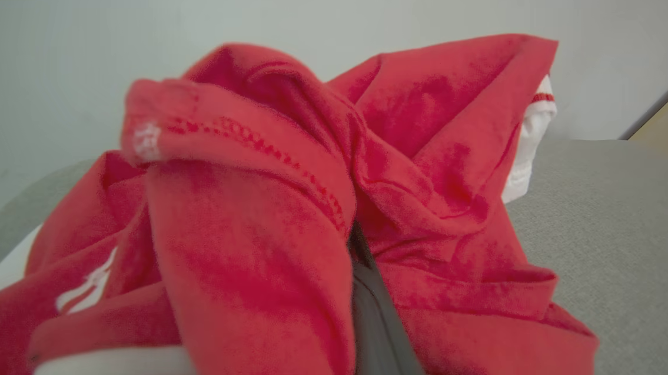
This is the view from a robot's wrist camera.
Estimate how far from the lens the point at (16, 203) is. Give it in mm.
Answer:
279 millimeters, roughly.
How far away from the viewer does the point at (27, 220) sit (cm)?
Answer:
About 29.1 centimeters from the camera.
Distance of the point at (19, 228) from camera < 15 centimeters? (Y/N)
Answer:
N
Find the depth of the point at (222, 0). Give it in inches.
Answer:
Looks like 12.8 inches.
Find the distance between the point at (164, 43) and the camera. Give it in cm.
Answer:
The depth is 33.1 centimeters.
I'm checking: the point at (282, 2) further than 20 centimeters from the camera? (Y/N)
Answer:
Y
